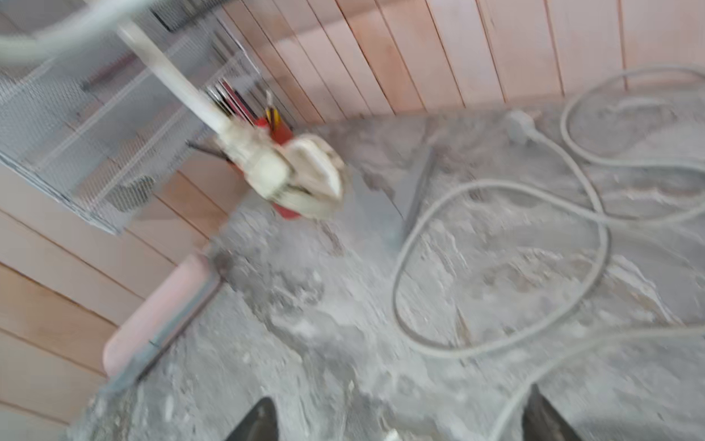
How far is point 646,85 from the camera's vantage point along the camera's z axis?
0.375 meters

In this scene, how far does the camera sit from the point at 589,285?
28.3 centimetres

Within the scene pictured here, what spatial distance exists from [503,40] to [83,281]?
693 millimetres

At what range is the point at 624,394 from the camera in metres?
0.235

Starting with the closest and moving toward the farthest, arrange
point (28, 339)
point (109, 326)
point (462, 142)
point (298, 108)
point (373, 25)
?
point (462, 142), point (373, 25), point (28, 339), point (109, 326), point (298, 108)

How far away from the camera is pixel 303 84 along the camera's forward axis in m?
0.712

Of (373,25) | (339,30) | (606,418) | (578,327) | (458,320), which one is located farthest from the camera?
(339,30)

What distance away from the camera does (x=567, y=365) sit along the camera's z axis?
26.4cm

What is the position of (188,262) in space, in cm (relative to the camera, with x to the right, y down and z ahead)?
(-23.6, 5.6, 60.5)

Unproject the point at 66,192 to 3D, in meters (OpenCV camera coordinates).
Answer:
(-0.375, -0.037, 0.563)

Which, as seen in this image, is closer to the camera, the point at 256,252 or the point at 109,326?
the point at 256,252

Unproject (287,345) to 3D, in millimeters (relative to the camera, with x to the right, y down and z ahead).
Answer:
(-69, 129, 445)

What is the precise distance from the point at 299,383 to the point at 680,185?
392mm

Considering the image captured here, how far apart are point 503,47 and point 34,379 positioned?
2.561ft

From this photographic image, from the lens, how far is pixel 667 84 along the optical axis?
360 millimetres

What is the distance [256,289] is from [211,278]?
0.265ft

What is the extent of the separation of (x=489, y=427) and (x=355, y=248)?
0.823ft

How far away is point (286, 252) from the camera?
1.830 feet

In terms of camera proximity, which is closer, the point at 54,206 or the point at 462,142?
the point at 462,142

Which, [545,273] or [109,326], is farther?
[109,326]

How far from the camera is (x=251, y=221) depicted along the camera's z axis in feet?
2.201

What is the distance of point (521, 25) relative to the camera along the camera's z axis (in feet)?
1.342

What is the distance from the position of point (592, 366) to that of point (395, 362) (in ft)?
0.538
